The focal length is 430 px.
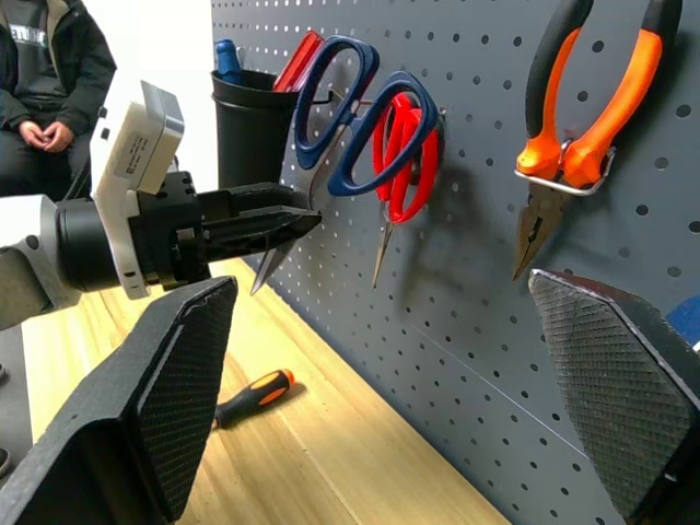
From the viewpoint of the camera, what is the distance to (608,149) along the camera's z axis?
0.740 feet

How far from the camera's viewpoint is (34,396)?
1.352 feet

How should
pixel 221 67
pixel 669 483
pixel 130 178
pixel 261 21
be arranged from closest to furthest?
pixel 669 483, pixel 130 178, pixel 221 67, pixel 261 21

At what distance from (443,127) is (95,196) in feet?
0.757

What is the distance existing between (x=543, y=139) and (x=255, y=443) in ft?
1.086

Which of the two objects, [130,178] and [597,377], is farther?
[130,178]

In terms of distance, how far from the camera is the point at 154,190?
217 mm

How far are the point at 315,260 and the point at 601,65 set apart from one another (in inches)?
14.68

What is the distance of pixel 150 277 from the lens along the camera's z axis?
0.239 meters

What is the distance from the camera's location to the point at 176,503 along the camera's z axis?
68 mm

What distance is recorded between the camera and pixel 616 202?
23.4cm

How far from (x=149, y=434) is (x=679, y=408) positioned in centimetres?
7.5

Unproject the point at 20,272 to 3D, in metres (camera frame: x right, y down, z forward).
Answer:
(-0.162, 0.006, 0.214)

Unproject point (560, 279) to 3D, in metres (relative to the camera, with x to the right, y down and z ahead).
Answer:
(0.046, 0.004, 0.092)

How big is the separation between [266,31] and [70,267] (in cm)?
39.1

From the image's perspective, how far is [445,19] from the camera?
0.298 m

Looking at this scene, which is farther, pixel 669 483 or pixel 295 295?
pixel 295 295

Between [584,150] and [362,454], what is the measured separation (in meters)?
0.296

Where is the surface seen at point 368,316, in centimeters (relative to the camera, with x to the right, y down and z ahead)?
(2.5, 6.0, 46.6)

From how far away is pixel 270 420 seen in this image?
408 millimetres

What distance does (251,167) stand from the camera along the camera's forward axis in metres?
0.427

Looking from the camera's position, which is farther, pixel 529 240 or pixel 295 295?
pixel 295 295

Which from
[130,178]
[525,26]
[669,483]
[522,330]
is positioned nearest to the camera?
[669,483]
